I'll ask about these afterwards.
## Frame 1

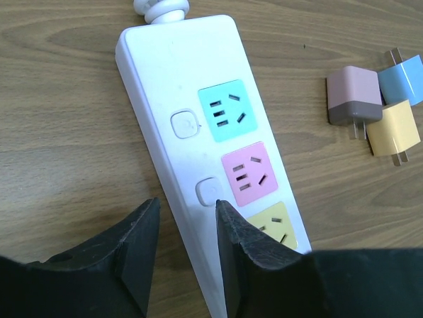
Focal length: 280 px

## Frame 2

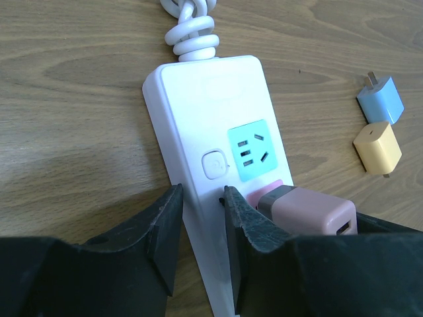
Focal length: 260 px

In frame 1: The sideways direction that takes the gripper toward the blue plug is right.
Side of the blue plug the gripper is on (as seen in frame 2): left
